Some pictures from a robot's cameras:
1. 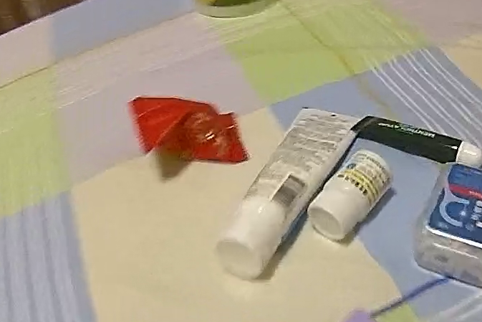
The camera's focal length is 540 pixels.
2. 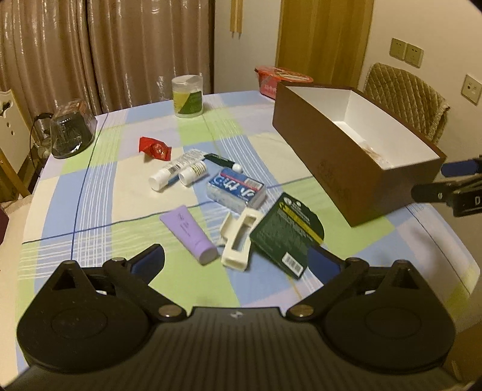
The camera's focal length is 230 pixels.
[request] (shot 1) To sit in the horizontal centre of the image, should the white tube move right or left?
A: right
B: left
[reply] B: left
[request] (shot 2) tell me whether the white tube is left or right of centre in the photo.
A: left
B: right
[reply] A: left
